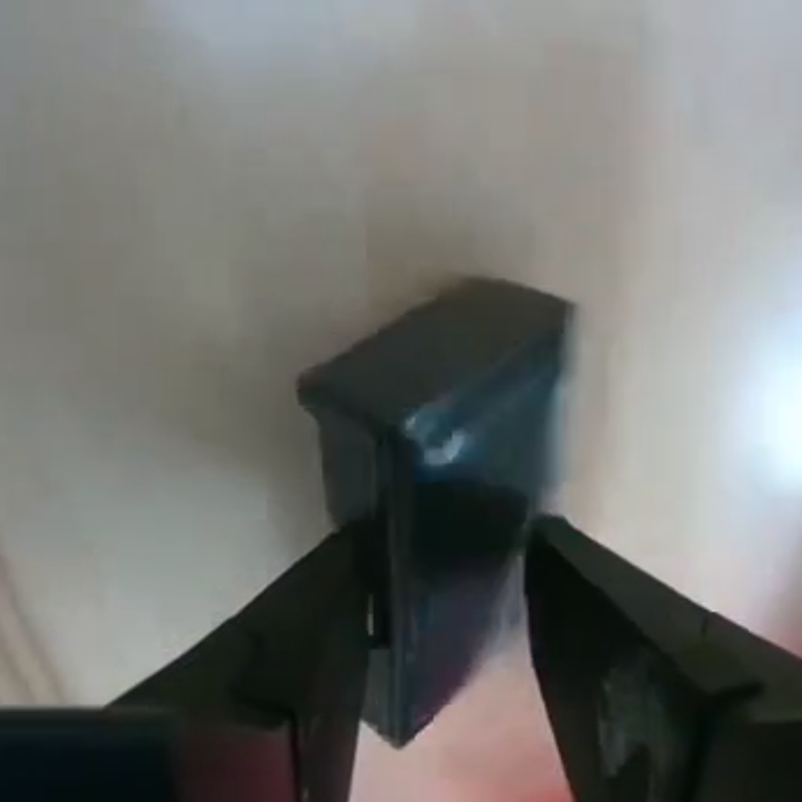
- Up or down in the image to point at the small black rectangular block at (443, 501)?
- Direction: up.
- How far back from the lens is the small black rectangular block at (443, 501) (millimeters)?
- I'd estimate 91 mm.
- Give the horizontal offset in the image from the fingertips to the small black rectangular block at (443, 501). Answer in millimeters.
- Maybe 3 mm to the left.
